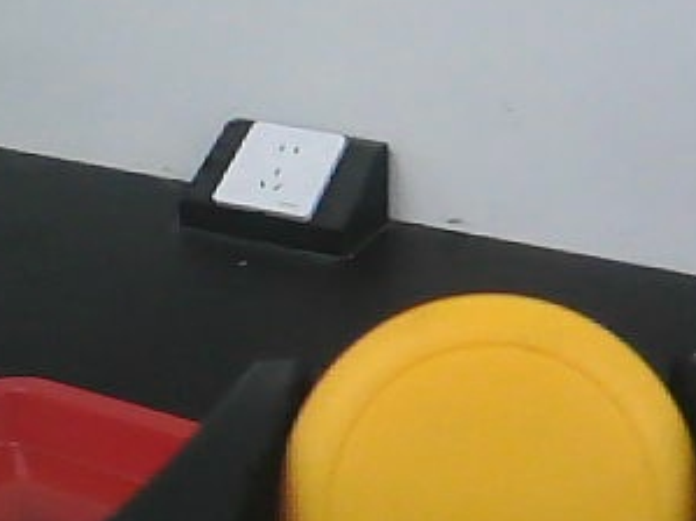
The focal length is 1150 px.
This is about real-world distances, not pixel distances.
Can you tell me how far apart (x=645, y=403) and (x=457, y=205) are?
85.3 cm

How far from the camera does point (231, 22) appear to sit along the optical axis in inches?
38.52

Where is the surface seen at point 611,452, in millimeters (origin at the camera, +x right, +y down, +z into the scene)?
(23, 17, 101)

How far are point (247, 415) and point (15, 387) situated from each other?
0.60m

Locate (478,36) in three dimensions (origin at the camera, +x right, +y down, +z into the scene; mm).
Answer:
(100, -175, 886)

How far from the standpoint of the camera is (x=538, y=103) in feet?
2.91

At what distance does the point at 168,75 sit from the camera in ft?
3.37

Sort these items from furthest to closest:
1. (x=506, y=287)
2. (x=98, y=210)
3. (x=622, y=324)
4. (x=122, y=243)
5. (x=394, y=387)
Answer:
(x=98, y=210)
(x=122, y=243)
(x=506, y=287)
(x=622, y=324)
(x=394, y=387)

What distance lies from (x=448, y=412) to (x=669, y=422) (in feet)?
0.07

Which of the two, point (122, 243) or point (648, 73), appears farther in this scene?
point (122, 243)

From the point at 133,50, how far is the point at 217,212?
0.629 feet

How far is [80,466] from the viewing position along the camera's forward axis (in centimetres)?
65.8

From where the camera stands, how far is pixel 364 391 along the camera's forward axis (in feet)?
0.35

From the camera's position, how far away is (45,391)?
67.2 centimetres

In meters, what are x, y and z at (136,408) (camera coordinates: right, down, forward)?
(-0.113, 0.079, 0.654)

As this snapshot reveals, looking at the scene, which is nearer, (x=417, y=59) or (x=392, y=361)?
(x=392, y=361)

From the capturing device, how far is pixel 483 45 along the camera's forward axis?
2.910 feet

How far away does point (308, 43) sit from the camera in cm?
95.5

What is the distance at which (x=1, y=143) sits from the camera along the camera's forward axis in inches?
44.86

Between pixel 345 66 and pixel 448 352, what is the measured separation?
85.8 centimetres

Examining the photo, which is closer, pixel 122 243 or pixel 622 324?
pixel 622 324

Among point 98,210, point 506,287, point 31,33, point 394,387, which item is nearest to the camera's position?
point 394,387

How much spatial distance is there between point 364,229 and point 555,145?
167 millimetres
